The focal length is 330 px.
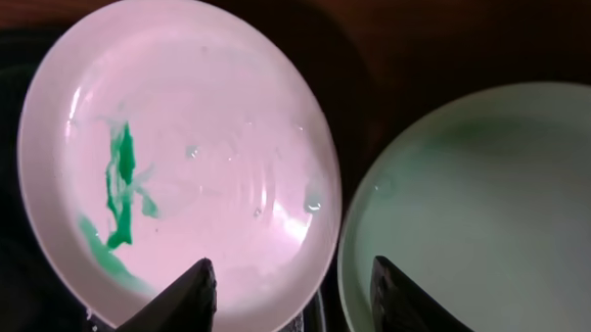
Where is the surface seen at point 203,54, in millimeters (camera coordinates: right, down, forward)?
(-48, -58, 172)

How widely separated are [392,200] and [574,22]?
5.19 inches

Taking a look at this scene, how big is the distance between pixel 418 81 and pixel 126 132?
0.566ft

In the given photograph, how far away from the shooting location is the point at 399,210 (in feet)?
0.609

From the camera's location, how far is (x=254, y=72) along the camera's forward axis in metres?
0.171

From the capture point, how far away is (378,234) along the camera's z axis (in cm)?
18.8

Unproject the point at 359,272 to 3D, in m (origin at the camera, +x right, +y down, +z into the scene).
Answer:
(0.037, 0.061, 0.191)

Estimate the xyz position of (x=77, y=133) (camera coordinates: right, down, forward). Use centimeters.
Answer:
(-13.3, -2.0, 19.7)

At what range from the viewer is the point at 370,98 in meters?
0.191

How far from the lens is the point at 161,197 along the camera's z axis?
200 mm

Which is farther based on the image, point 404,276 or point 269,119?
point 269,119

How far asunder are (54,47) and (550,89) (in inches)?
9.89

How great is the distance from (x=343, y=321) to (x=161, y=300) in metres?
0.153

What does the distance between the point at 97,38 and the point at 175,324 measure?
0.173m

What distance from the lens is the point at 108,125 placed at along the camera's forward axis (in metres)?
0.193

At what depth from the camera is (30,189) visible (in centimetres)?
19.6

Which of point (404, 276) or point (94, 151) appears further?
point (94, 151)

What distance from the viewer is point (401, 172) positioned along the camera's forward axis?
182 millimetres

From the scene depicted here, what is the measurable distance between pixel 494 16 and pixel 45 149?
270 millimetres

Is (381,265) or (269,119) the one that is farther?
(269,119)

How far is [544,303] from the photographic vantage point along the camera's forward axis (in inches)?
7.07
